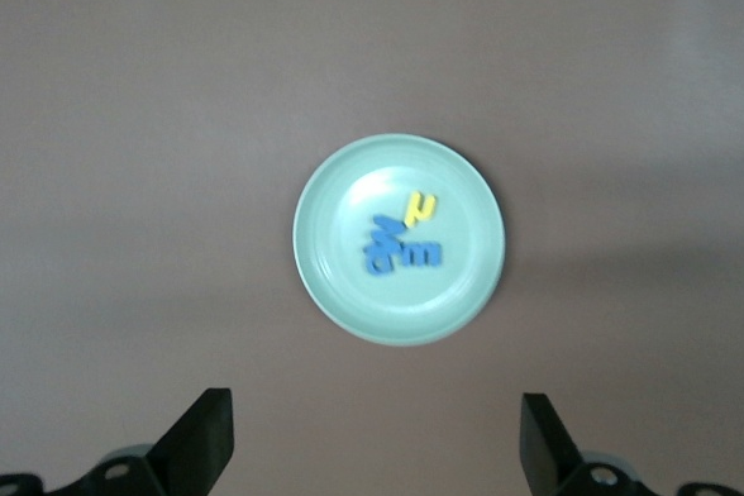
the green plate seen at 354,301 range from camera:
49.3cm
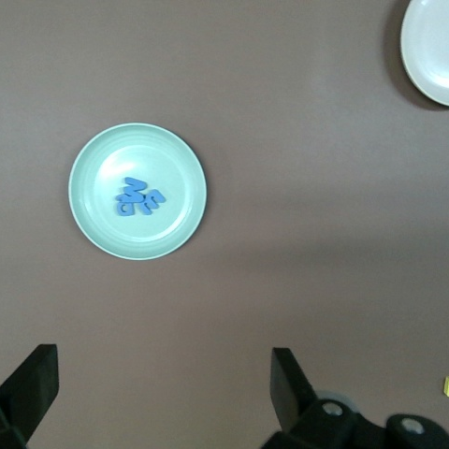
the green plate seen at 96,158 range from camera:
53.4cm
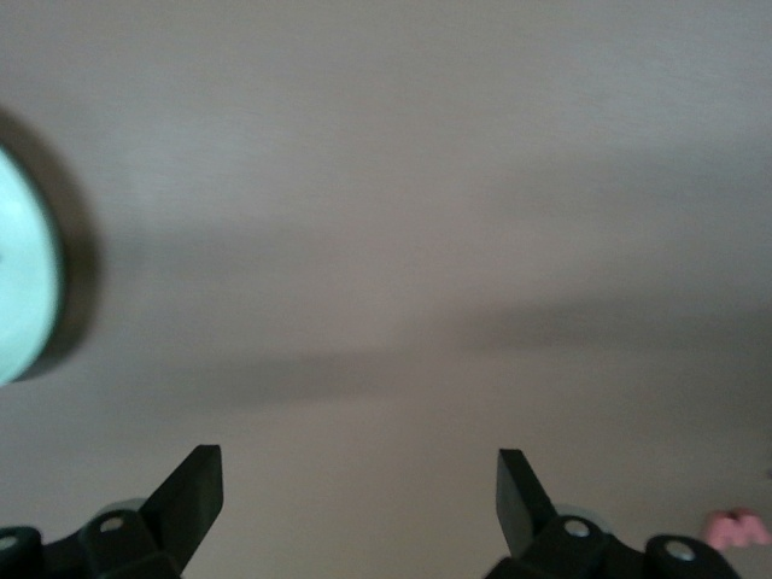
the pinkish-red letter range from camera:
31.3cm
